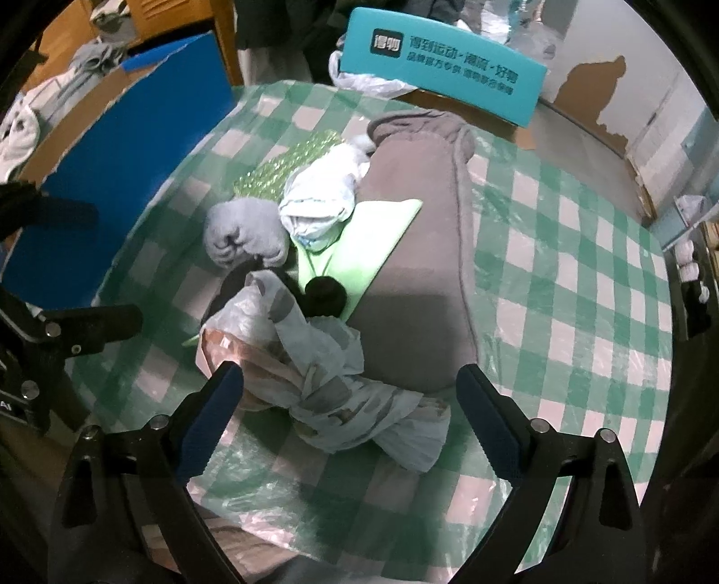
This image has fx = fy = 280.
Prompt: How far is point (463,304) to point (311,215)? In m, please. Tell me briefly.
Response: 0.110 m

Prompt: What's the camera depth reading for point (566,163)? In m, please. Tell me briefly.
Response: Around 0.778 m.

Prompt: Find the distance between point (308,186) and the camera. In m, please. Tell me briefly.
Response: Roughly 0.160 m.

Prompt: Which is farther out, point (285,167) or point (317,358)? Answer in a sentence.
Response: My answer is point (285,167).

